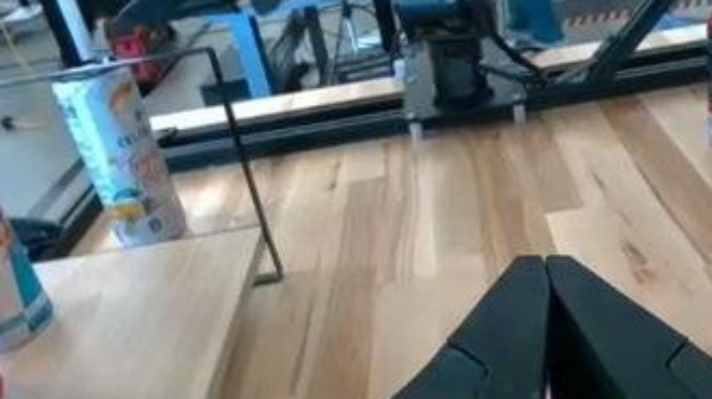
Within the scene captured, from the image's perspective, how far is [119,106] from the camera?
59.2 cm

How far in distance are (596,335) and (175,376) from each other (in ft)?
1.18

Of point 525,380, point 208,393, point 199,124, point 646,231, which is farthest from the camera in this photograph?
point 199,124

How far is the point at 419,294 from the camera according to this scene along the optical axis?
19.17 inches

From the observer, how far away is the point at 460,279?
1.608 ft

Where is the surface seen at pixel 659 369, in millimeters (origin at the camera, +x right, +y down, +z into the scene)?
(29, 17, 65)

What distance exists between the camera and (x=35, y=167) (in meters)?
3.33

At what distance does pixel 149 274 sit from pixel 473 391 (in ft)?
1.54

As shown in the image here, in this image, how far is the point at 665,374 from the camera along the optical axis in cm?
6.4

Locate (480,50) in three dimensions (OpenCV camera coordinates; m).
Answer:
(0.126, -0.151, 0.696)

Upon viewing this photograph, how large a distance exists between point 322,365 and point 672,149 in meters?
0.35

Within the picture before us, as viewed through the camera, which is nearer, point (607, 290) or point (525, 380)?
point (525, 380)

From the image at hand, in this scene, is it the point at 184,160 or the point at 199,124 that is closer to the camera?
the point at 184,160

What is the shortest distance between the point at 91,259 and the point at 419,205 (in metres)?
0.25

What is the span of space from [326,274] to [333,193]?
13.2 centimetres

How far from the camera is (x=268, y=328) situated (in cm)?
49.6

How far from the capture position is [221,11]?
0.50 meters

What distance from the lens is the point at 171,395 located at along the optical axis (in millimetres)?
390

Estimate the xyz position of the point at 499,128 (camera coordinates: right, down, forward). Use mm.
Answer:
(145, -72, 691)

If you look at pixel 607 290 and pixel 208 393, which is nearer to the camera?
pixel 607 290

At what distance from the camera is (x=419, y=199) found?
604 mm

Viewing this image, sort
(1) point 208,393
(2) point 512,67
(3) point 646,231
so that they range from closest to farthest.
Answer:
(1) point 208,393 < (3) point 646,231 < (2) point 512,67

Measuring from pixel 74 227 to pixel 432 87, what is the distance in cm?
37.1
